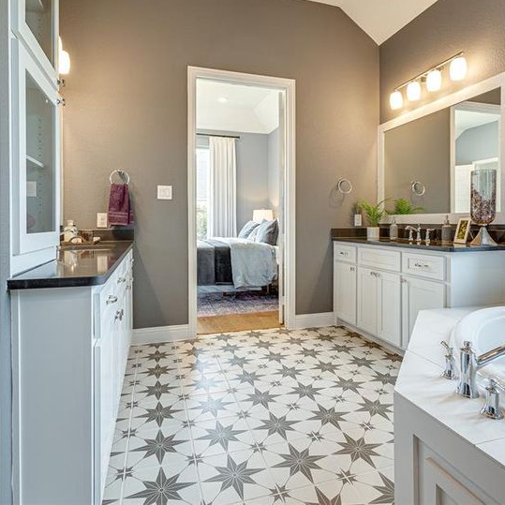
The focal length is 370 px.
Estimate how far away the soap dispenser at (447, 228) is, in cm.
288.5
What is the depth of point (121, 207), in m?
2.961
